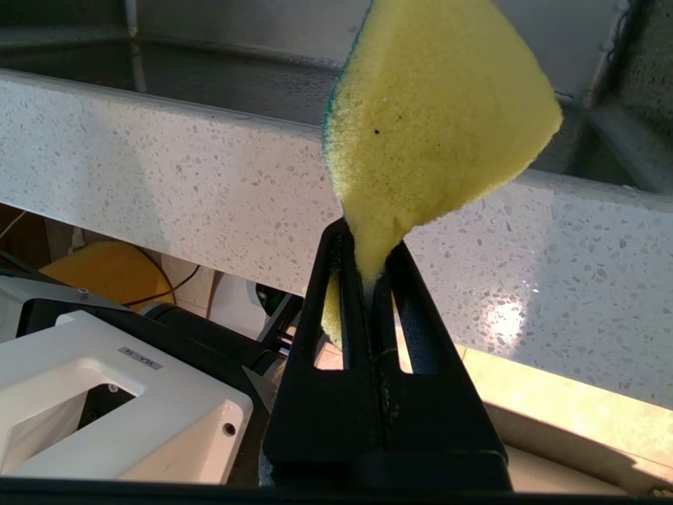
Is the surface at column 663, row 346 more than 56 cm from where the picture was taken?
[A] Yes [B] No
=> [B]
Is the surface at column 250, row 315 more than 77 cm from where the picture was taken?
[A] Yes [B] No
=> [A]
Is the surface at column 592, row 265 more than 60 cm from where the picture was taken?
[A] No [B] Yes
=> [A]
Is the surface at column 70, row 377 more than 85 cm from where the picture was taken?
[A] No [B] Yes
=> [A]
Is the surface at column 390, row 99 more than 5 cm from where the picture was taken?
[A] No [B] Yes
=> [B]
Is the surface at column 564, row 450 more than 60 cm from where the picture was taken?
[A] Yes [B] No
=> [A]
